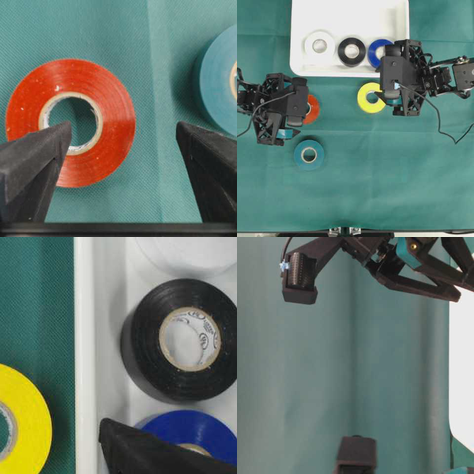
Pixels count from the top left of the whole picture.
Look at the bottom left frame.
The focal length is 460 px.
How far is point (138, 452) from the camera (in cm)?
11.3
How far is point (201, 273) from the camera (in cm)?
27.6
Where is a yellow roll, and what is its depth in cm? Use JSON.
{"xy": [30, 430], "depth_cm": 24.4}
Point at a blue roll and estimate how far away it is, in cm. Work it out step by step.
Location: (197, 436)
Opposite edges: (192, 445), (204, 413)
Size in the image = √((204 - 192)² + (445 - 413)²) = 34 px
Real size ≈ 2.0 cm
Distance from the camera = focal length · real size / size in the image = 460 · 2.0 / 34 = 27.1 cm
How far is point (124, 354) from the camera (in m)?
0.270
